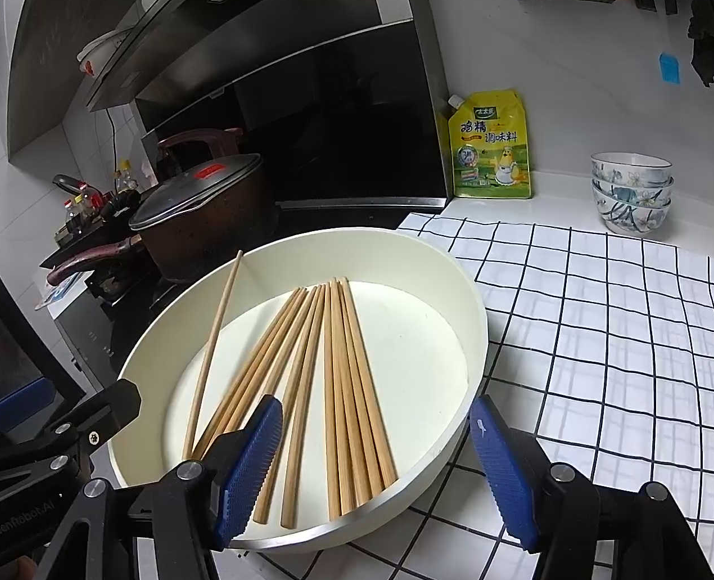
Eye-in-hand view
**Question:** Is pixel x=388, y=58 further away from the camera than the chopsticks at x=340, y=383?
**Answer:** Yes

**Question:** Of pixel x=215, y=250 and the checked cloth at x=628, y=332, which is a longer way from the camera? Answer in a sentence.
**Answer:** Checking pixel x=215, y=250 against the checked cloth at x=628, y=332, the farther from the camera turns out to be pixel x=215, y=250.

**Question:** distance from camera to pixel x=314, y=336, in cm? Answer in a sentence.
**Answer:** The z-distance from the camera to pixel x=314, y=336 is 29 cm.

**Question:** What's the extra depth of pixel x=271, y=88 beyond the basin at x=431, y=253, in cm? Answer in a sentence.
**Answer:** Behind the basin at x=431, y=253, at a greater camera distance, sits pixel x=271, y=88, by 27 cm.

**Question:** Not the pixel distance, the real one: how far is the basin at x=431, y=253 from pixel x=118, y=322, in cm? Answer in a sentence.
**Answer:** Taking depth into account, the basin at x=431, y=253 and pixel x=118, y=322 are 55 cm apart.

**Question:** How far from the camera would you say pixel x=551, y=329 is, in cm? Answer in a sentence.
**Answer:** The picture puts pixel x=551, y=329 at a depth of 27 cm.

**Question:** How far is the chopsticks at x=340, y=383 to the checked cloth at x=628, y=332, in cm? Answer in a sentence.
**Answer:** Measured point to point, the chopsticks at x=340, y=383 and the checked cloth at x=628, y=332 are 25 cm apart.

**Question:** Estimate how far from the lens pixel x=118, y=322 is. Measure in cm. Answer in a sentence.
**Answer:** In camera coordinates, pixel x=118, y=322 has a depth of 51 cm.

